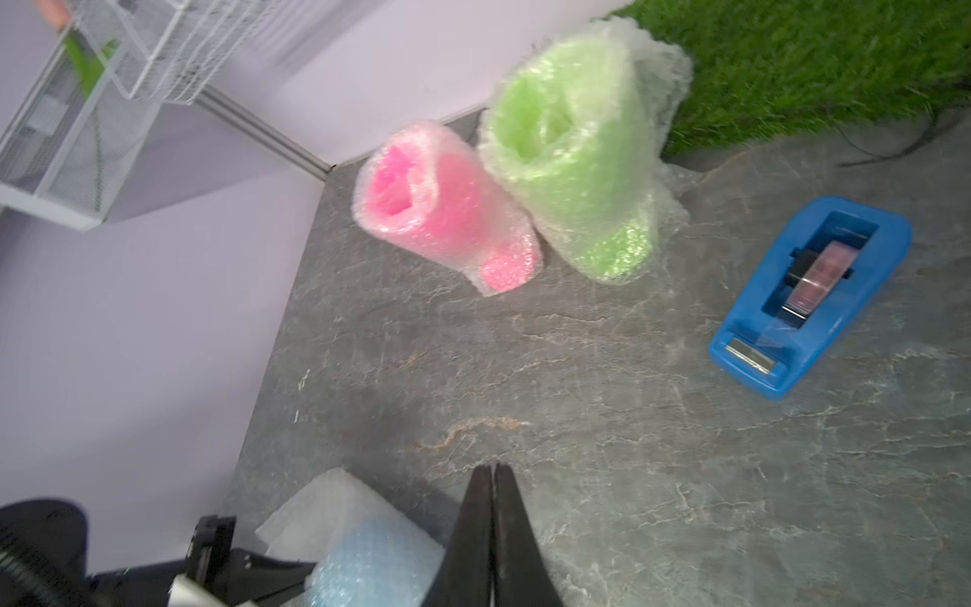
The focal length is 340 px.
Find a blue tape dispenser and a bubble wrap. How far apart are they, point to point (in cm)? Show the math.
Blue tape dispenser: at (841, 245), depth ~ 19.4 cm
Bubble wrap: at (430, 203), depth ~ 24.2 cm
Difference across the image ~ 24.5 cm
Depth difference = 24.2 - 19.4 = 4.8 cm
Distance = sqrt(difference across the image**2 + depth difference**2) = sqrt(24.5**2 + 4.8**2) = 25.0 cm
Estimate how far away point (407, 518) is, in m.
0.371
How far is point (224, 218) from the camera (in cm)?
67.1
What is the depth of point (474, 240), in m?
0.304
